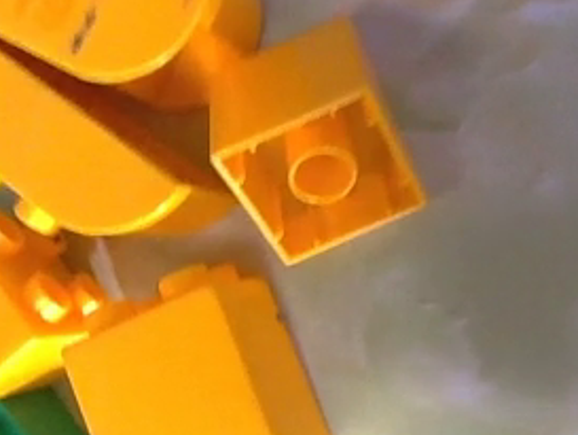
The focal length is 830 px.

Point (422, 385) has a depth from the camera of 17.1 centimeters.
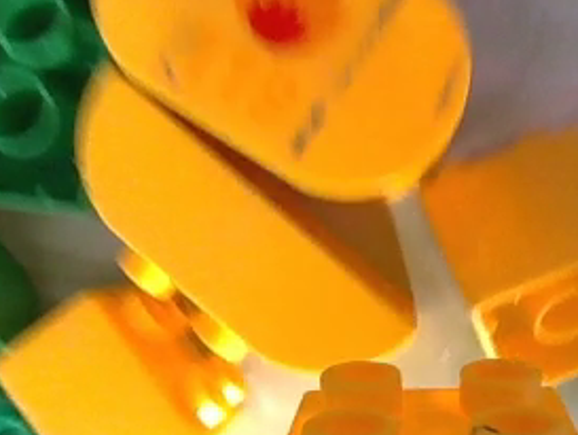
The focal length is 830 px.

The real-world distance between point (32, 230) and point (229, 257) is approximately 5.5 centimeters.
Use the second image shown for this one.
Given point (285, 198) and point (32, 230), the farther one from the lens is point (32, 230).
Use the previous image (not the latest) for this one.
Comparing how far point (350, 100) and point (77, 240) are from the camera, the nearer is point (350, 100).
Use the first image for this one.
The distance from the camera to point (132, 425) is 15.4 centimeters.
